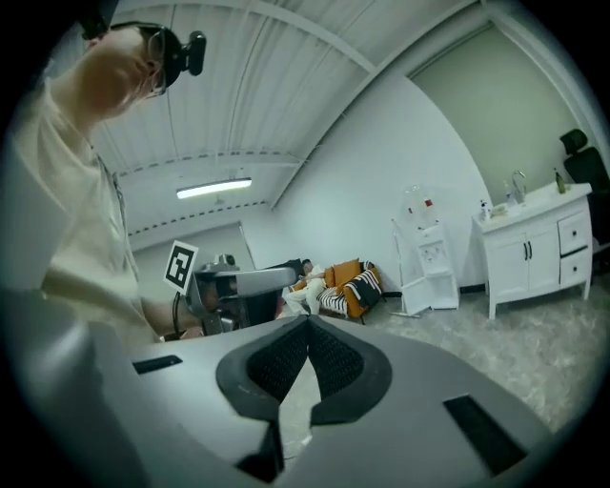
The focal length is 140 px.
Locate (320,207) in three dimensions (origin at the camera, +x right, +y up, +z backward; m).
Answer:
(0.246, 0.721, -2.673)

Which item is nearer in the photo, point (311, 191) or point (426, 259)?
point (426, 259)

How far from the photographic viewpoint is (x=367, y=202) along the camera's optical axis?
6.227 feet

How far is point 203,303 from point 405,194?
66.87 inches

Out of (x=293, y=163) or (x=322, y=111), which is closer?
(x=322, y=111)

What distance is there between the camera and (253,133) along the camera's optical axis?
169.8 centimetres

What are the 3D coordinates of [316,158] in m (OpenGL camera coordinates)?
(0.167, 1.578, -2.396)

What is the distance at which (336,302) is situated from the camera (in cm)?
178.8

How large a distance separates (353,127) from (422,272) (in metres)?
2.165

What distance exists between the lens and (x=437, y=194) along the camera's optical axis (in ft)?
3.853

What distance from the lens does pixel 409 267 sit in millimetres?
1629

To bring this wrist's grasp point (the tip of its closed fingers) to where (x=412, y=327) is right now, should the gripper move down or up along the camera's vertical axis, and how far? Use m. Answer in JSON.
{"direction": "down", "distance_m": 0.774}

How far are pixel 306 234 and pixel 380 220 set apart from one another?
1782 mm

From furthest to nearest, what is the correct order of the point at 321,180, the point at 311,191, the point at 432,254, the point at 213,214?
1. the point at 213,214
2. the point at 311,191
3. the point at 321,180
4. the point at 432,254

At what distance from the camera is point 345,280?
6.928ft

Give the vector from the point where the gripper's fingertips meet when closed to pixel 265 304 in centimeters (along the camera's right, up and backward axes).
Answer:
(-5.8, -3.8, -10.2)

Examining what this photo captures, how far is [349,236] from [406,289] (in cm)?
121.8

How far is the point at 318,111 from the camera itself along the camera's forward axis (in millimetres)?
1668

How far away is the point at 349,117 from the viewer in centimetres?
165.6

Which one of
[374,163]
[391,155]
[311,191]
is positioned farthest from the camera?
[311,191]

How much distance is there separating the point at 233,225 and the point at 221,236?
0.440m

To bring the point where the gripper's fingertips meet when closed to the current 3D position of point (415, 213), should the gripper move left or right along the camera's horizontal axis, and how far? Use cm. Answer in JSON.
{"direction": "right", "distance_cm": 109.4}

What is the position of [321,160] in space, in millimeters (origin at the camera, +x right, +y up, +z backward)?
(246, 1496, -2330)

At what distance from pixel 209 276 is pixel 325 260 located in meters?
2.842

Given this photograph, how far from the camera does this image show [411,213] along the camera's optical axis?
4.200 ft

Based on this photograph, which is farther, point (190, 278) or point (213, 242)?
point (213, 242)

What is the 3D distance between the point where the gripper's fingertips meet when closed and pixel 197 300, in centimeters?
15.8
